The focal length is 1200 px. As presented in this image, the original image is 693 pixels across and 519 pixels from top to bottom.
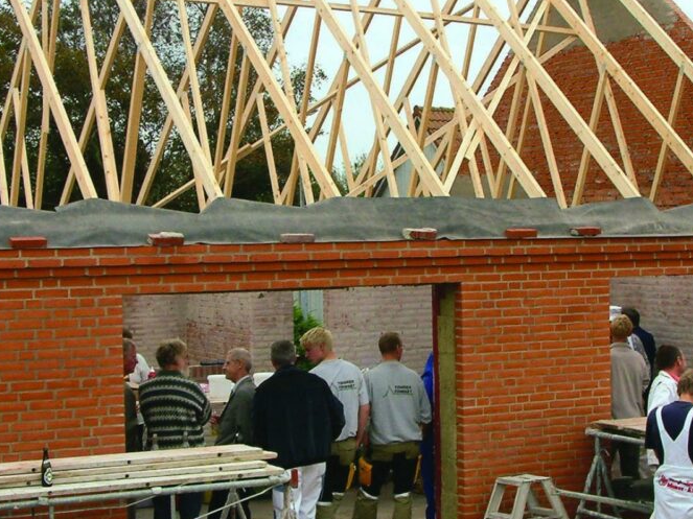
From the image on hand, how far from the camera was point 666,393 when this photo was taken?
8660mm

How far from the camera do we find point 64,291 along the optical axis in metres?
8.50

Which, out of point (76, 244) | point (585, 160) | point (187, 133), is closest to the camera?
point (76, 244)

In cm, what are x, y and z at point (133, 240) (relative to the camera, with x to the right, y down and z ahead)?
(-154, -14, 870)

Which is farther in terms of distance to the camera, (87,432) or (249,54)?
(249,54)

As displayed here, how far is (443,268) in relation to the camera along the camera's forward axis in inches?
381

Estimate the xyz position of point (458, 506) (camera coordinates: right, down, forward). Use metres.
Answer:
(0.91, 2.02, 9.80)

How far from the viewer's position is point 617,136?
15.5 meters

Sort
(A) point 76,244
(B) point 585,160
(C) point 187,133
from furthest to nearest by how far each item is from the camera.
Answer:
1. (B) point 585,160
2. (C) point 187,133
3. (A) point 76,244

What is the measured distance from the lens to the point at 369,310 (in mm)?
15684

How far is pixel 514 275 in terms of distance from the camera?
32.6 feet

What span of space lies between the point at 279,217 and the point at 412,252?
3.60ft

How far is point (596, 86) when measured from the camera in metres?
17.2

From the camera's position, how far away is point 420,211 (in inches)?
383

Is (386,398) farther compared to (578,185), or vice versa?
(578,185)

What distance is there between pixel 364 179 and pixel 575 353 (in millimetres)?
7824

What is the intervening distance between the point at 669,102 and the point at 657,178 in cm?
162

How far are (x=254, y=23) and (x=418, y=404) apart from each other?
1053 inches

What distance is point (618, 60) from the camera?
17.2 meters

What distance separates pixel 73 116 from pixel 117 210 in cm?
2269

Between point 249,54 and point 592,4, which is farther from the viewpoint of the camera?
point 592,4

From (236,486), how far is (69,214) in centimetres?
249

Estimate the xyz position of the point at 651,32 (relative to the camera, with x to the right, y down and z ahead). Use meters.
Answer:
(3.50, -2.60, 13.75)
